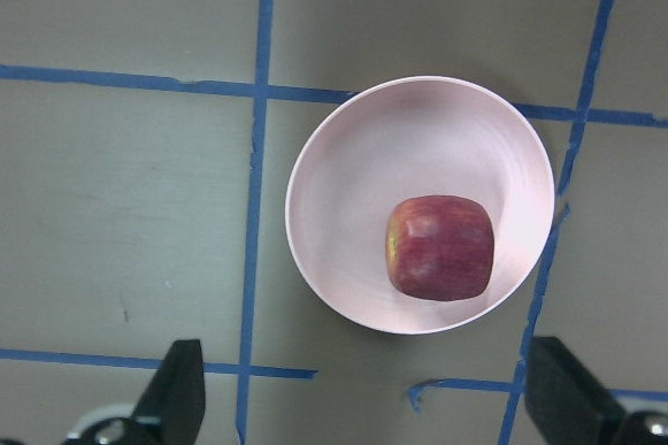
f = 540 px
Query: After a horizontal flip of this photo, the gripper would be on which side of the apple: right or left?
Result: right
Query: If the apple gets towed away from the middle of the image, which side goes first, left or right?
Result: right
